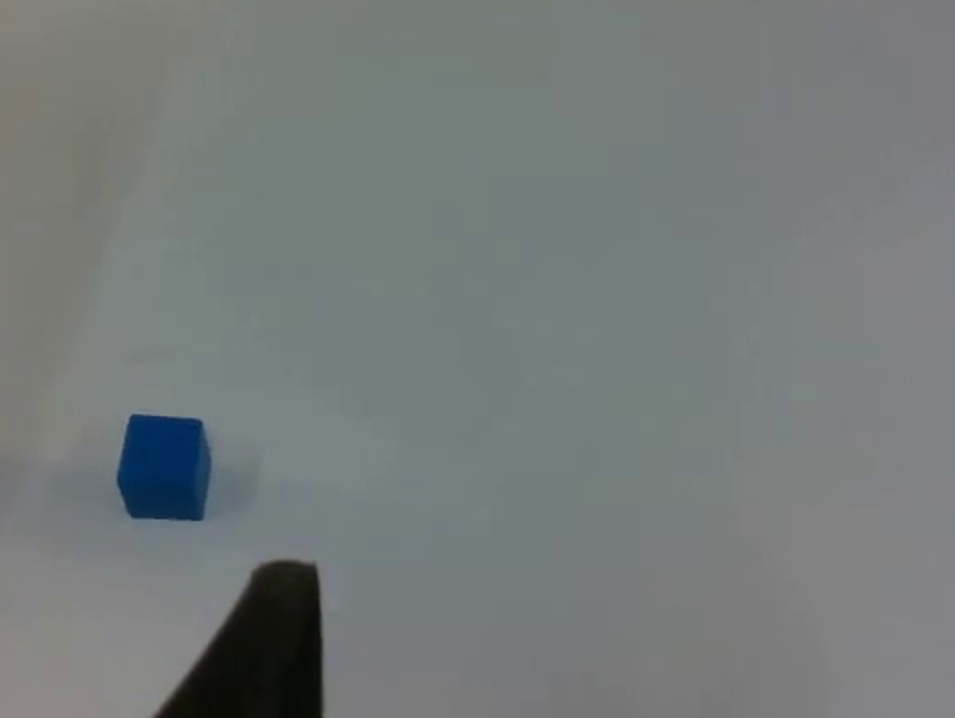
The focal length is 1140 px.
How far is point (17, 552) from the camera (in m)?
0.429
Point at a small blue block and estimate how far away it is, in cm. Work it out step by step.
Pixel: (165, 469)
Opposite edges: (160, 518), (168, 417)
Apparent size = sqrt((168 - 160)^2 + (518 - 417)^2) = 101 px
Actual size: about 3.9 cm
Depth = focal length * actual size / apparent size = 1140 * 3.9 / 101 = 44.0 cm
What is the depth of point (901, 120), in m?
0.597
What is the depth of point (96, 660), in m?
0.402
